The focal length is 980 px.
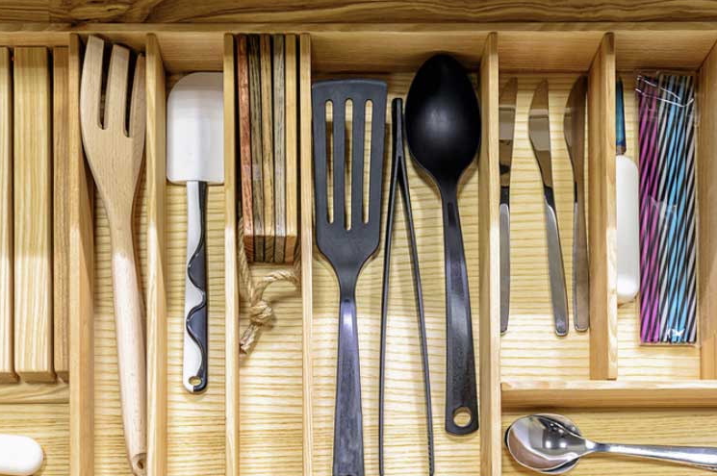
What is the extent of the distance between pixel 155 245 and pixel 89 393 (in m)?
0.16

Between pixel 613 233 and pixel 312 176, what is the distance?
298 millimetres

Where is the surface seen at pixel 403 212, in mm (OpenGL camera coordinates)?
(47, 27, -1034)

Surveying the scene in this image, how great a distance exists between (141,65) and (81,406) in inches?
13.4

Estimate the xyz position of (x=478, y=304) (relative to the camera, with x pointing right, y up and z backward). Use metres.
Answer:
(0.12, -0.07, -1.02)

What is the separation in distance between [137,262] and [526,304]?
0.41m

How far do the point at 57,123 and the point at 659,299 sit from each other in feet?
2.07

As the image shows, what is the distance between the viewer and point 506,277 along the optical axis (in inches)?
40.4

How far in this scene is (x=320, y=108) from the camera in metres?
1.01

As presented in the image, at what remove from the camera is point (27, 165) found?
962 millimetres

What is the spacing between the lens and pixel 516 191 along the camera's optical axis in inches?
41.1

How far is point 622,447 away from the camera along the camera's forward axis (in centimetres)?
101

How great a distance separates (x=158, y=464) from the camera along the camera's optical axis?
0.93 meters

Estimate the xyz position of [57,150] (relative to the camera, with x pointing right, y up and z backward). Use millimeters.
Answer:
(-296, 86, -964)

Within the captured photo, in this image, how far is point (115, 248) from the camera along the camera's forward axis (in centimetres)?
95

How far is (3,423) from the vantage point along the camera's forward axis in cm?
98

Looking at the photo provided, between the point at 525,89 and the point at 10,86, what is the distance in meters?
0.53

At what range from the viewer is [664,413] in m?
1.03
